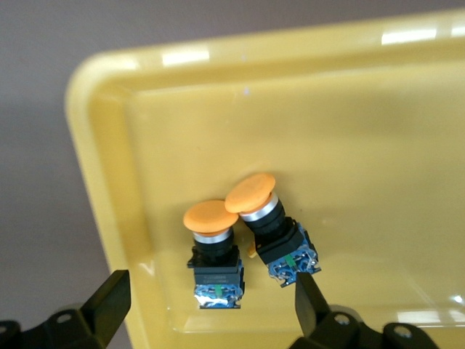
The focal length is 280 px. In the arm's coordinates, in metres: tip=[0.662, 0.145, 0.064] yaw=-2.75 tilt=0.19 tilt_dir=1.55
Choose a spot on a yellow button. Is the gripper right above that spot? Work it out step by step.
Yellow button: at (251, 193)
Where the gripper would land: (222, 245)
Offset right in the picture ≈ 0.020 m
Offset up in the picture ≈ 0.038 m
Picture right, in the arm's axes = (cos(yaw), sin(yaw)) = (cos(-2.75), sin(-2.75)) = (-0.924, -0.382)
Picture up, in the arm's axes = (-sin(yaw), cos(yaw)) = (0.382, -0.924)
Move = offset right · picture right + offset up · picture up = 0.020 · (-0.924, -0.382) + 0.038 · (0.382, -0.924) = (-0.004, -0.043) m
Goal = tip + move = (0.662, 0.145) + (-0.004, -0.043) = (0.658, 0.102) m
Length of the move = √((-0.004)² + (-0.043)²) = 0.043 m
Lined up (within 0.02 m)? 0.043 ≥ 0.02, so no
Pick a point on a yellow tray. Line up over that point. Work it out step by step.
Yellow tray: at (349, 110)
Where the gripper would land: (222, 245)
Offset right in the picture ≈ 0.087 m
Offset up in the picture ≈ 0.091 m
Picture right, in the arm's axes = (cos(yaw), sin(yaw)) = (cos(-2.75), sin(-2.75)) = (-0.924, -0.382)
Picture up, in the arm's axes = (-sin(yaw), cos(yaw)) = (0.382, -0.924)
Move = offset right · picture right + offset up · picture up = 0.087 · (-0.924, -0.382) + 0.091 · (0.382, -0.924) = (-0.046, -0.117) m
Goal = tip + move = (0.662, 0.145) + (-0.046, -0.117) = (0.616, 0.028) m
Length of the move = √((-0.046)² + (-0.117)²) = 0.126 m
Lined up before moving (within 0.02 m)? 0.126 ≥ 0.02, so no
